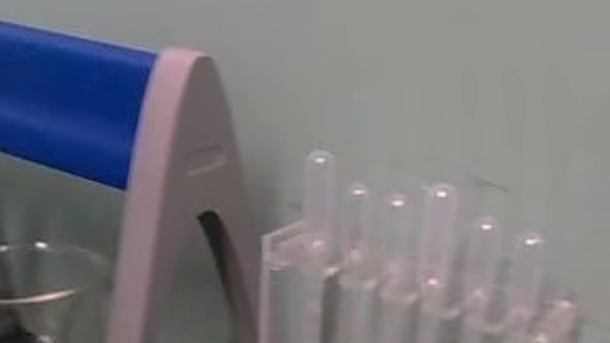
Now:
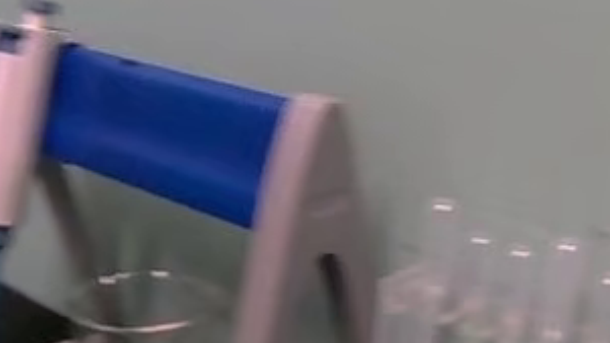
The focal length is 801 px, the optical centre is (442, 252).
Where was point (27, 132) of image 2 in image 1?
out of view
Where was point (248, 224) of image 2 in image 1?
[124, 185]
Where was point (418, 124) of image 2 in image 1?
[299, 80]
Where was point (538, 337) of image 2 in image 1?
[419, 286]
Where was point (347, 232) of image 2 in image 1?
[225, 189]
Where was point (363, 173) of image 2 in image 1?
[248, 132]
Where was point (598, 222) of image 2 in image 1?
[479, 171]
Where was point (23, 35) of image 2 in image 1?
out of view
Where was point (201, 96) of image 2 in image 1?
[68, 54]
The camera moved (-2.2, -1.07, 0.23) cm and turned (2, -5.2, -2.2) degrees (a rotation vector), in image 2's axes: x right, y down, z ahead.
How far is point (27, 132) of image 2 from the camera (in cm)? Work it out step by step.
Same point in image 1: out of view, so can't triangulate
Estimated depth ~ 47.5 cm
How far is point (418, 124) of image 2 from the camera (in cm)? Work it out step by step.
Same point in image 1: (299, 80)
Lens distortion: small
With the camera's turn undone = (299, 80) rotated by (-2, 5.2, 2.2) degrees = (380, 107)
Parallax in x = 380 - 418 = -38 px
Pixels from centre = 380 - 442 = -62 px
Depth = (focal length * move right - pixels from centre * move ahead) / parallax = (801 * (-2.2) - (-62) * 0.23) / (-38) = (-1762.2 - (-14.26)) / (-38) = -1747.94 / (-38) = 46.0 cm
